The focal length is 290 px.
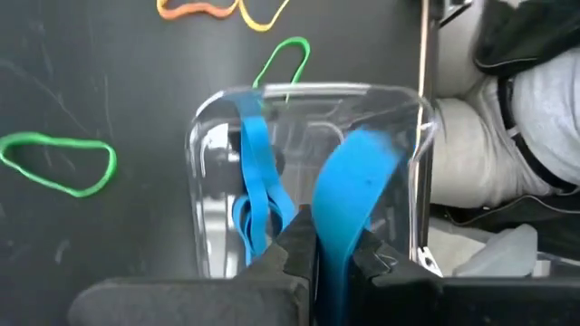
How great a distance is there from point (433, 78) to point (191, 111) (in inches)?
10.77

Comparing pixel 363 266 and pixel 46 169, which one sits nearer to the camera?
pixel 363 266

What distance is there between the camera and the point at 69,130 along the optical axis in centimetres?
21.6

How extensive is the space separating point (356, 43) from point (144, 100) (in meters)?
0.209

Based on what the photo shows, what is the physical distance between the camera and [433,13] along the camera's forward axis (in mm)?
334

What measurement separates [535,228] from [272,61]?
0.629m

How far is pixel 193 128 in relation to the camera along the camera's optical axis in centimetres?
24.8

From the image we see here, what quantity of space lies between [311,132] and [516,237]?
0.525 m

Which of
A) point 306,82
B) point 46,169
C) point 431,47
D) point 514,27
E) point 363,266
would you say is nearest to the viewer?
point 363,266

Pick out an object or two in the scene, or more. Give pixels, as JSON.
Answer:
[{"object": "clear basket", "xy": [204, 136]}, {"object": "blue band", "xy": [353, 194]}]

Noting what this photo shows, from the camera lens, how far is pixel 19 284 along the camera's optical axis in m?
0.210

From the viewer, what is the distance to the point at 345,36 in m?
0.296

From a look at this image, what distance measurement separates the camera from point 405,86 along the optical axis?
1.073 feet

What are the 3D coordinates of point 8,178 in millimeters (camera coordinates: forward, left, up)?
(204, 200, -9)

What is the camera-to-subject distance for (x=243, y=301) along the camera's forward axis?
0.115ft

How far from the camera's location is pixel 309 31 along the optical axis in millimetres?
281

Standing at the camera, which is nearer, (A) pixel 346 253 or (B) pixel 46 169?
(A) pixel 346 253

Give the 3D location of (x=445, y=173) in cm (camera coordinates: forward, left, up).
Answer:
(58.3, -30.5, -1.6)
